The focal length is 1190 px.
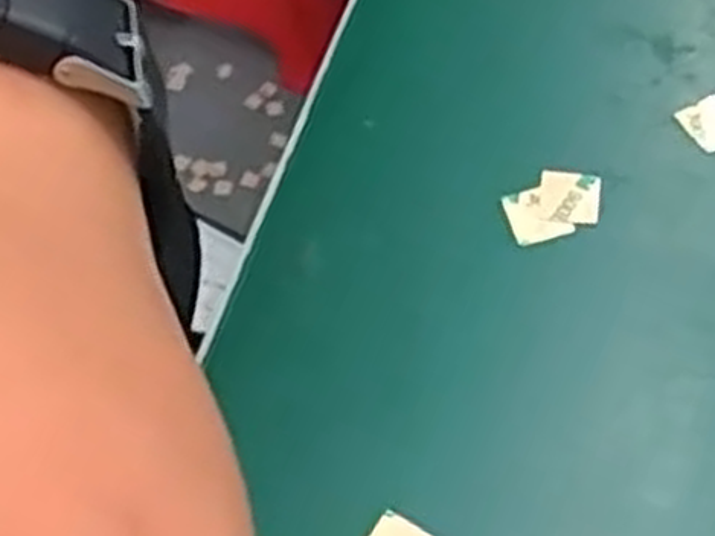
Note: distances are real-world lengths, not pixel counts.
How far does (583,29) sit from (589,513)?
0.456ft

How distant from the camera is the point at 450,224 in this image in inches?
11.88

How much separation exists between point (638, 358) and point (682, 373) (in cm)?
1.1

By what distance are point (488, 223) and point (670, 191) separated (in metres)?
0.048

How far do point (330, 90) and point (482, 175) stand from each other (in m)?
0.050

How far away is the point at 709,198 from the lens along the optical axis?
0.297 m

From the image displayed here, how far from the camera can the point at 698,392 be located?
10.71 inches

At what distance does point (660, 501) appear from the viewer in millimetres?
259

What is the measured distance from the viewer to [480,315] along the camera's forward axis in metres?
0.287

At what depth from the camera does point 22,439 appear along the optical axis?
0.124m

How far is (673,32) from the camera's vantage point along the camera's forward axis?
0.324 m

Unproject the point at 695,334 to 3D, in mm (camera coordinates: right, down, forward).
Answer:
(81, 16, 279)

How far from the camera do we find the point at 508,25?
33.3 centimetres

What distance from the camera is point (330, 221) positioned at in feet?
0.998

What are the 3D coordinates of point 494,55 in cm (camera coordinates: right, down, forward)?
(3.8, -6.0, 32.9)

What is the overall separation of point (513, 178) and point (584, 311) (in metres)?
0.041

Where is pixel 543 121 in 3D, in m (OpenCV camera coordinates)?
(0.050, -0.039, 0.315)

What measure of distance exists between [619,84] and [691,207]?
0.044 metres

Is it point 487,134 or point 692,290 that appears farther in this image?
point 487,134
